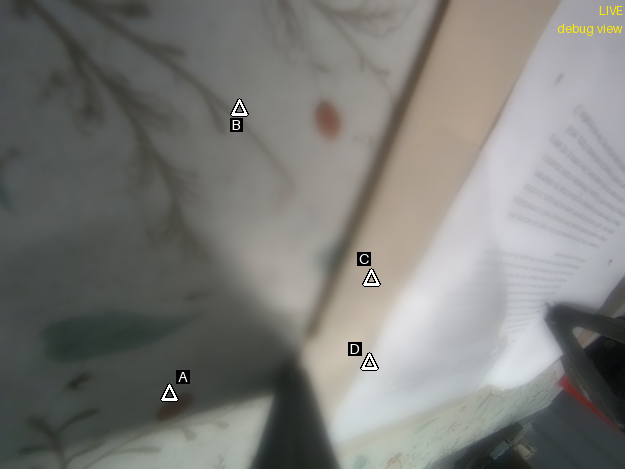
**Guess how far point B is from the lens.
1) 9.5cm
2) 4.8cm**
2

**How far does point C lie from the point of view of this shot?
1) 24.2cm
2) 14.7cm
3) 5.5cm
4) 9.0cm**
4

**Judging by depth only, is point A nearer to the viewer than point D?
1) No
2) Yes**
2

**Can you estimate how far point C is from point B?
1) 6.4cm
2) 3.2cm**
1

